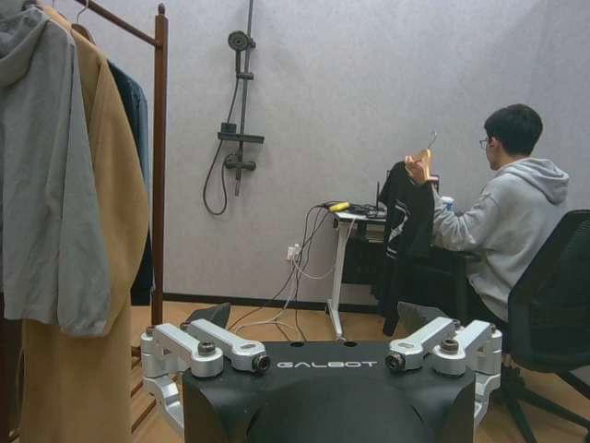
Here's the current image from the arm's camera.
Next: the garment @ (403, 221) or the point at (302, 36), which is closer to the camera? The garment @ (403, 221)
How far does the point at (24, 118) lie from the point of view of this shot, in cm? 71.3 centimeters
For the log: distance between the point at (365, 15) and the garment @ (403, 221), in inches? 55.8 inches
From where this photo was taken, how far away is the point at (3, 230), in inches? 28.2 inches
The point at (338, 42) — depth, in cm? 217.6 centimeters
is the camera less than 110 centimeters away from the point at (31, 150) Yep
